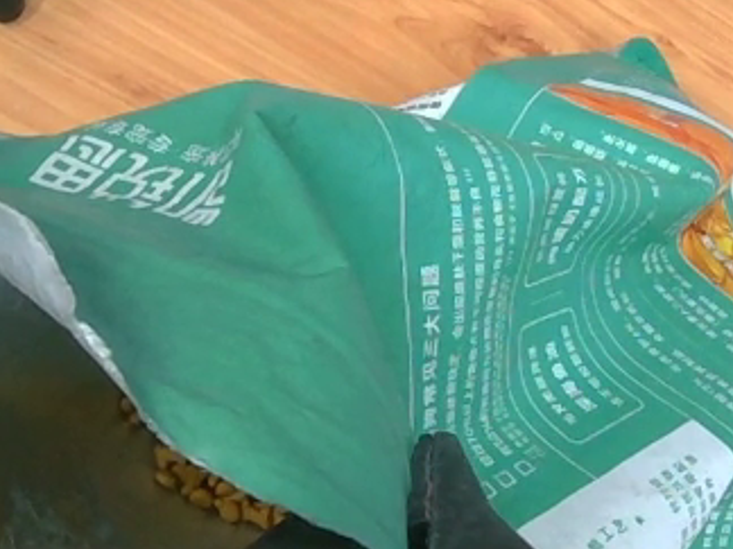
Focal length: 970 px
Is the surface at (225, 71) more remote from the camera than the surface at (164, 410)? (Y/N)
Y

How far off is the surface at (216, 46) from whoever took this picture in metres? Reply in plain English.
Seen from the camera, the surface at (216, 46) lies at a depth of 0.45 m.

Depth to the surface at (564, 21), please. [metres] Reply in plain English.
In camera coordinates, the surface at (564, 21) has a depth of 0.48 m.

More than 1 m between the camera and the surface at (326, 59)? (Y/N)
N

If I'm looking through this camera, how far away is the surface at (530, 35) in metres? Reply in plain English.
The camera depth at the surface at (530, 35) is 0.48 m.

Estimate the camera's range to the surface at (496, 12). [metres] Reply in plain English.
The z-distance from the camera to the surface at (496, 12) is 0.48 m.

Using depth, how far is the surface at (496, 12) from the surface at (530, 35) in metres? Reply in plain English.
Between the surface at (496, 12) and the surface at (530, 35), the distance is 0.02 m.

